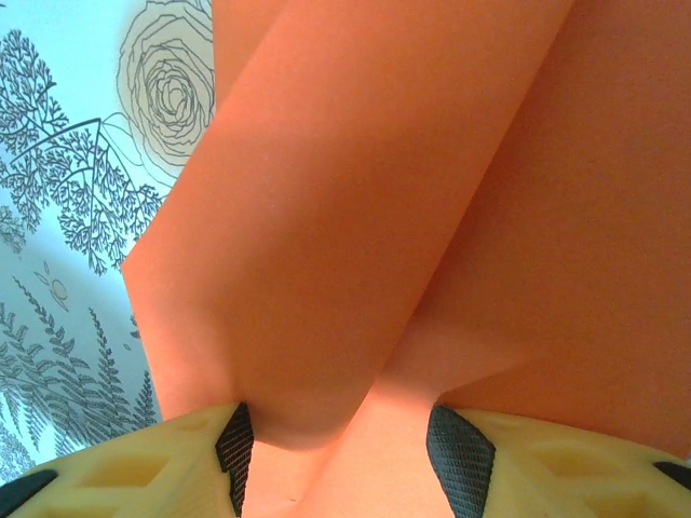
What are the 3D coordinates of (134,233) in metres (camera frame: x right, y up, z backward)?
(-0.059, 0.007, -0.116)

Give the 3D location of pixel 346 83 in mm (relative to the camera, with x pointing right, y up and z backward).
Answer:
(0, 26, -63)

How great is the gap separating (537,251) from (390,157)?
2.9 centimetres

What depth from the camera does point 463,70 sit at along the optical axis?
2.37 inches

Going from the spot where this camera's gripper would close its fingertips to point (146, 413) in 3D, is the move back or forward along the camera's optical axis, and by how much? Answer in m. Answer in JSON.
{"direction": "forward", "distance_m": 0.050}

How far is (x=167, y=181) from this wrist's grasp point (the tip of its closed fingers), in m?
0.072

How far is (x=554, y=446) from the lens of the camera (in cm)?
7.0

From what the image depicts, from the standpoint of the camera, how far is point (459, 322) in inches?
3.07

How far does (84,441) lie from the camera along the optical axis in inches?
6.79

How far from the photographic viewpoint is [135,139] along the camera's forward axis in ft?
0.342

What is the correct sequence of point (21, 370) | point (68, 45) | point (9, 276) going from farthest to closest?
point (21, 370) > point (9, 276) > point (68, 45)

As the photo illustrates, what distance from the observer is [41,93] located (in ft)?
0.377

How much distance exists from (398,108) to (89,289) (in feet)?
0.396

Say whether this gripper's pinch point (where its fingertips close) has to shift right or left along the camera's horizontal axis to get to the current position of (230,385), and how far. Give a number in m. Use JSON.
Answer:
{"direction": "left", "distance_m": 0.026}

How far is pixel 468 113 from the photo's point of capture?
6.3 centimetres

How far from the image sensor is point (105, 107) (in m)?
0.106

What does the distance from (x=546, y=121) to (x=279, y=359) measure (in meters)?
0.064

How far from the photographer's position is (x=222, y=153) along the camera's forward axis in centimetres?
7.0

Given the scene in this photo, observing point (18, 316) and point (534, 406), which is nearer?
point (534, 406)

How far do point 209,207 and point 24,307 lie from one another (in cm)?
13.3

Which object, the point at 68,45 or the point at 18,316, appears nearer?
the point at 68,45

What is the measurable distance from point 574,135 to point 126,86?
0.097 meters

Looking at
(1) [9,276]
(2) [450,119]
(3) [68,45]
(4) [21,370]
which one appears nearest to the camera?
(2) [450,119]

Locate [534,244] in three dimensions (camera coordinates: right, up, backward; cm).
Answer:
(3.0, 0.2, -6.9)

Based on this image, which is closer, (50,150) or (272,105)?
(272,105)

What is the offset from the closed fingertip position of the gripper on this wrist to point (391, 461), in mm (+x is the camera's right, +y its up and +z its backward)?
(9, -11, -3)
